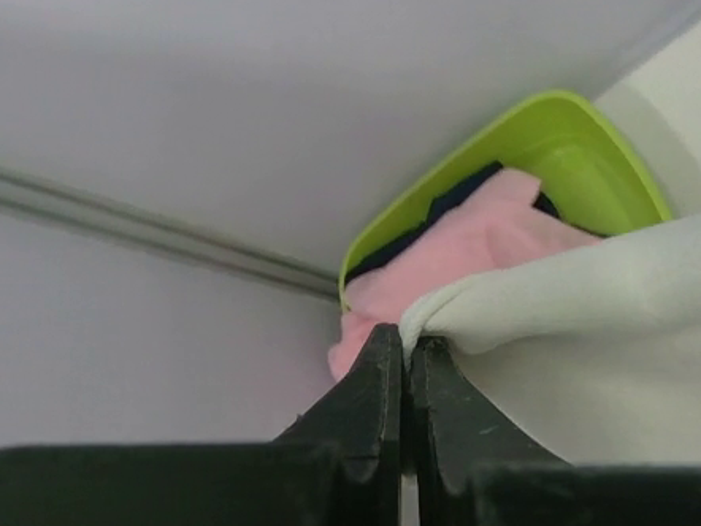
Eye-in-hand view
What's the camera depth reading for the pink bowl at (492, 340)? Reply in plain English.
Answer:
I'd need a view that shows the pink bowl, and this one doesn't.
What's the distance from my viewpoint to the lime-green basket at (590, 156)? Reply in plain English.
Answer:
The camera sees the lime-green basket at (590, 156) at a depth of 24.6 in.
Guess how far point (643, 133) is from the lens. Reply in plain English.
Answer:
Point (643, 133) has a depth from the camera of 23.7 in.
